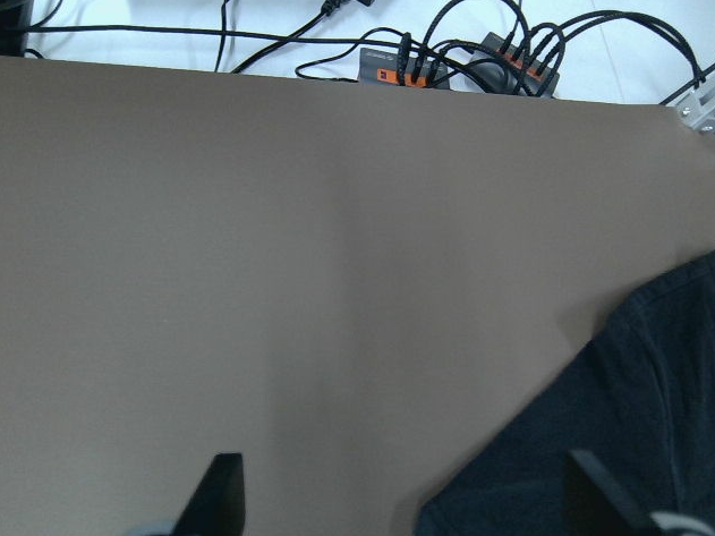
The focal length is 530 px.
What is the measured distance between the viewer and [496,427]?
13.73 inches

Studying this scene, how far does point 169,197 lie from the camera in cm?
39.1

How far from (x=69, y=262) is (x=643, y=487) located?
412 mm

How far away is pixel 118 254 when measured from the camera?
0.368m

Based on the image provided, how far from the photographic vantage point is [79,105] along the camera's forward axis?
422 millimetres

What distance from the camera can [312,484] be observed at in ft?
1.034

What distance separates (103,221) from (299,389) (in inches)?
7.38

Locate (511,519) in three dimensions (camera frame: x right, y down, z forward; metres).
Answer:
(0.095, 0.155, 0.324)

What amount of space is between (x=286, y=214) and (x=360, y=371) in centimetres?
13.0

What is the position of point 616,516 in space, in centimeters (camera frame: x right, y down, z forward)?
(5.4, 5.1, 10.8)

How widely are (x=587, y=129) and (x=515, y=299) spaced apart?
0.186 metres

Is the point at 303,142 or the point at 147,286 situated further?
the point at 303,142

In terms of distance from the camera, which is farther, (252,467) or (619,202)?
(619,202)

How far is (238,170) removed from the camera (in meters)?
0.406

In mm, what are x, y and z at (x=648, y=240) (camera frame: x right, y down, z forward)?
(238, -22, 430)

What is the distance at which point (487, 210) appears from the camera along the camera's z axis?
42.1 centimetres

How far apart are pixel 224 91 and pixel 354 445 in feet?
0.968

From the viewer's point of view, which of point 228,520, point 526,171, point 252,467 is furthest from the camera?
point 526,171

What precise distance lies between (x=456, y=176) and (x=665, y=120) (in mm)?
220

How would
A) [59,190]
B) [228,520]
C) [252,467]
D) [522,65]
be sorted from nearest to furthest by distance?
[228,520]
[252,467]
[59,190]
[522,65]

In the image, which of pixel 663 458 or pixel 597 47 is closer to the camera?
pixel 663 458

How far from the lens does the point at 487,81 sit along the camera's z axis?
1.830ft

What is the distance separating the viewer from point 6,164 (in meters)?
0.397
